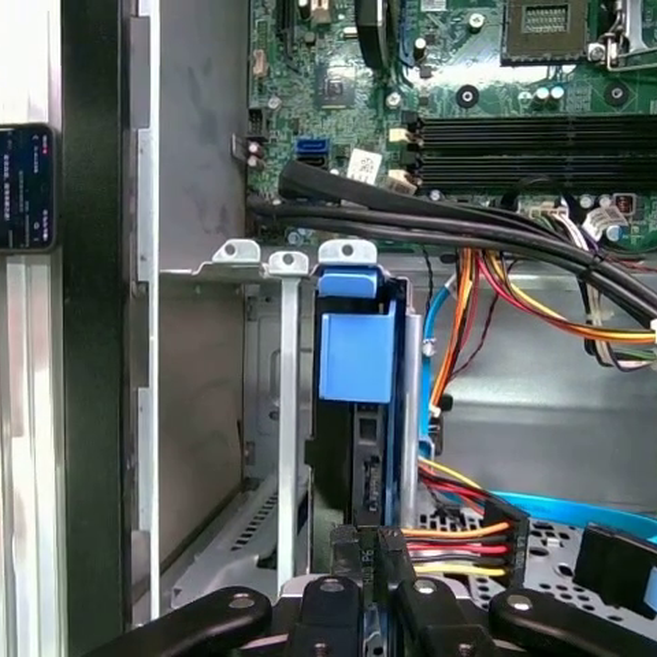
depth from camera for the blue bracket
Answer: 16.2 centimeters
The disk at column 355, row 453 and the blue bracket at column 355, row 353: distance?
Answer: 3.2 centimeters
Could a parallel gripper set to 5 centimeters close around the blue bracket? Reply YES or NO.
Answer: YES
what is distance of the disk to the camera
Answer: 16.9 centimeters
